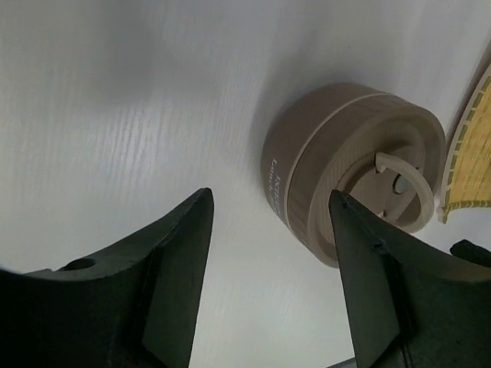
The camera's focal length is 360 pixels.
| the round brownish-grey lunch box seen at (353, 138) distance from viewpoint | 19 cm |
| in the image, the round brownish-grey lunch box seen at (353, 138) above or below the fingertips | above |
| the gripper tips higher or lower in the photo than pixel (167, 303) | higher |
